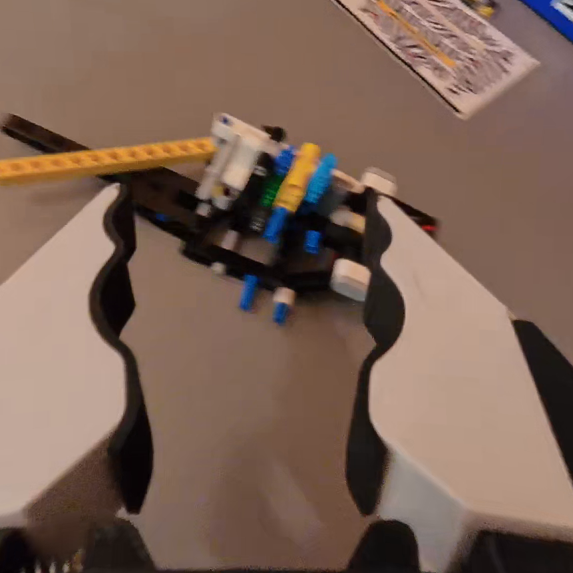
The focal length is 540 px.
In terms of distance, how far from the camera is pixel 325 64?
330 mm

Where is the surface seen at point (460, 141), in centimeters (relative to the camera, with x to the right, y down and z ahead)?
(10.8, -9.2, 33.5)

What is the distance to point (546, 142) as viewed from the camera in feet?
1.173

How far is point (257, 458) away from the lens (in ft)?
0.712

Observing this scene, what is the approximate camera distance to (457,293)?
0.326ft

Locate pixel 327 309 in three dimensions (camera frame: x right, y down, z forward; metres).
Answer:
(0.019, 0.009, 0.256)

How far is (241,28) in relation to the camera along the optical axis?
1.060 feet

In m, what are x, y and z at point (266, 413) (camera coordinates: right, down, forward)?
(-0.009, 0.051, 0.226)

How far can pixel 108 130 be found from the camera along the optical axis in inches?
10.34

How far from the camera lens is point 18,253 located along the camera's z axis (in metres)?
0.223

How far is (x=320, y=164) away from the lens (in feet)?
0.731

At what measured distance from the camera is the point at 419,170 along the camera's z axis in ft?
1.029
